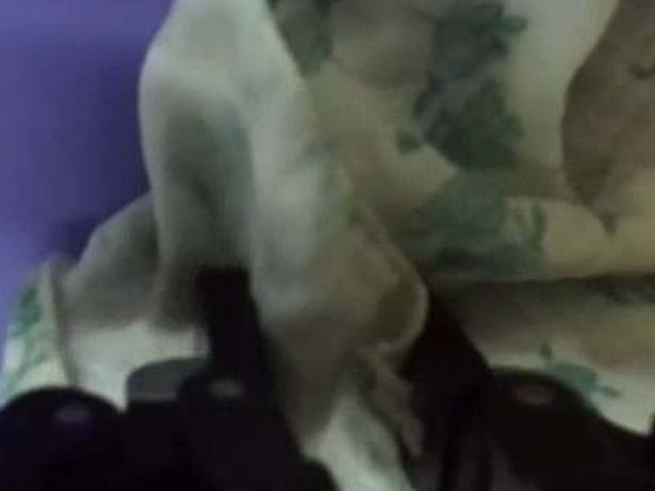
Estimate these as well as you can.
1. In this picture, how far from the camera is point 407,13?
~155mm
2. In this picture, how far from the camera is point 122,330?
~161mm
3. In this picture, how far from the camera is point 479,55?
~156mm
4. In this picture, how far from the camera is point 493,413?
~131mm
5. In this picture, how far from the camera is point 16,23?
~148mm
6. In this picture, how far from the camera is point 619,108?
~174mm
